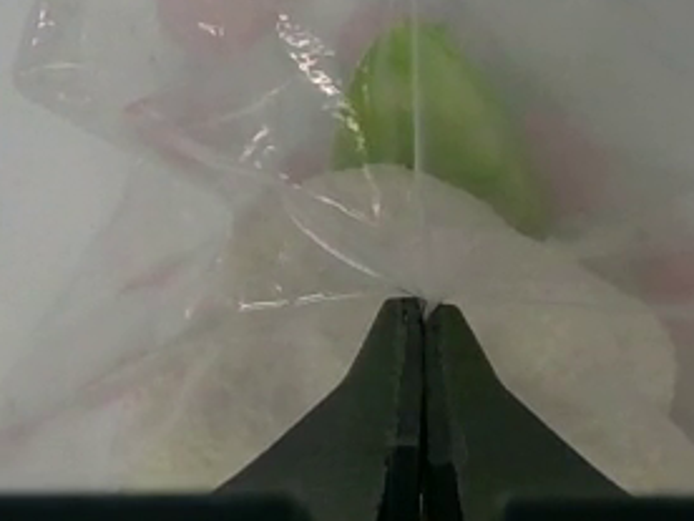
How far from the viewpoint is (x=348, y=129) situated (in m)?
0.23

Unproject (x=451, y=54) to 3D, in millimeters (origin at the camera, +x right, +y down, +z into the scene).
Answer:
(23, -45, 212)

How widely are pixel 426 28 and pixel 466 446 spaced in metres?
0.14

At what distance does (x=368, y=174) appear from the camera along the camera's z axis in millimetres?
222

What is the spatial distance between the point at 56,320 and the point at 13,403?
1.42 inches

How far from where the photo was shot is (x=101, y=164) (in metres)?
0.27

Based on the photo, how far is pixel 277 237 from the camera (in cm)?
24.4

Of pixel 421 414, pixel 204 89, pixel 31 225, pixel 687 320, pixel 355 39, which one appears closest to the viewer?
pixel 421 414

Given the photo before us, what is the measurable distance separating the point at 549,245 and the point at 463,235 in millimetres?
19

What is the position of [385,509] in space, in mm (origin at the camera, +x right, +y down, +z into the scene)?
(3, 19, 77)

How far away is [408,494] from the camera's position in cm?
8.0

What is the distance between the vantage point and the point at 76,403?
0.30 meters

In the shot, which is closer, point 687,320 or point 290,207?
point 687,320

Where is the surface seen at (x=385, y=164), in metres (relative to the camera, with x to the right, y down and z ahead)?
(0.009, -0.021, 0.220)

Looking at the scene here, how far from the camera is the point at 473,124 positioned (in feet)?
0.69

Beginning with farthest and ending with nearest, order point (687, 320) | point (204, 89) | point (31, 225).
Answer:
point (31, 225) > point (204, 89) > point (687, 320)

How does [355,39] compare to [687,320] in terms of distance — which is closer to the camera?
[687,320]

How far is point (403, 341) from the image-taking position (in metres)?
0.13

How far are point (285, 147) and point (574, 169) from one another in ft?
0.24

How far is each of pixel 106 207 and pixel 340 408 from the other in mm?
189

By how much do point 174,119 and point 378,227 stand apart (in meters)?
0.07

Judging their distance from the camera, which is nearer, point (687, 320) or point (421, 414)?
point (421, 414)

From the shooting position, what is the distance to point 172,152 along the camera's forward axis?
0.853 feet
